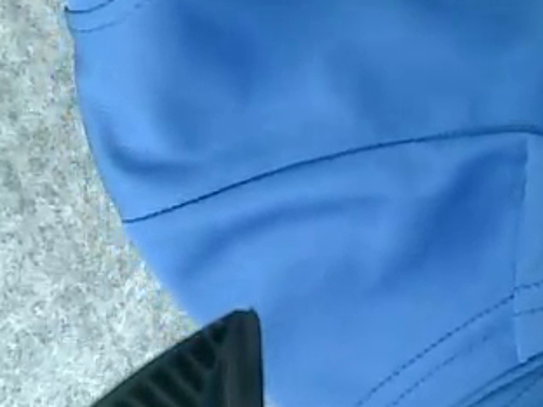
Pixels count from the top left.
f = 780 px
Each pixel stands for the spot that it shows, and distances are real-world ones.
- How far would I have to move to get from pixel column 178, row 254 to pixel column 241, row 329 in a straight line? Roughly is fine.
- Roughly 4 inches
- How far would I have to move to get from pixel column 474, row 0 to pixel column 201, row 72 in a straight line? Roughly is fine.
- Roughly 3 inches
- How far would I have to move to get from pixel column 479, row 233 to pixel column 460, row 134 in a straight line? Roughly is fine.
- Roughly 1 inch
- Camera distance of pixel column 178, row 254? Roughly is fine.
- Roughly 8 inches
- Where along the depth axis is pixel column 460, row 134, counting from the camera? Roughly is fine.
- Roughly 8 inches
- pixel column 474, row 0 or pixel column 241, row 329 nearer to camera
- Pixel column 241, row 329
